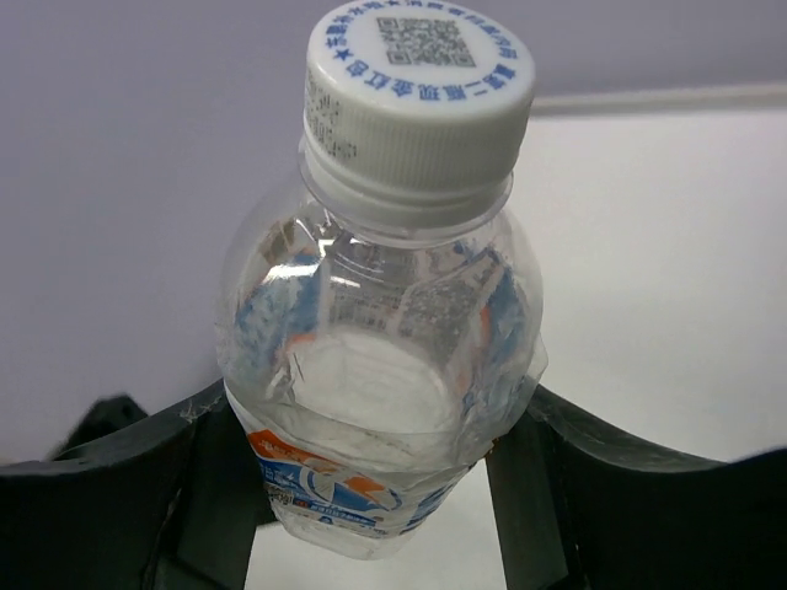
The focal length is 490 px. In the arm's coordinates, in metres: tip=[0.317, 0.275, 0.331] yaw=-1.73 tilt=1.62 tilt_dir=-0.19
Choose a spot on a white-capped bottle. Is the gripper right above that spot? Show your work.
White-capped bottle: at (397, 175)
Where the gripper would land: (620, 574)
Error right in the image ≈ 0.049 m, ignoring height (the point only appears left of the landing spot because of the viewpoint)
Error up in the image ≈ -0.026 m, ignoring height (the point only appears above the landing spot because of the viewpoint)
Image right, in the arm's axes = (cos(yaw), sin(yaw)) = (cos(-1.73), sin(-1.73)) = (-0.159, -0.987)
Image up, in the arm's axes = (-sin(yaw), cos(yaw)) = (0.987, -0.159)
Move = error right × image right + error up × image up = 0.049 × (-0.159, -0.987) + (-0.026) × (0.987, -0.159) = (-0.033, -0.044) m
Goal = tip + move = (0.317, 0.275) + (-0.033, -0.044) = (0.284, 0.231) m
Distance to move = √((-0.033)² + (-0.044)²) = 0.055 m
Lined up (within 0.02 m)? 0.055 ≥ 0.02, so no
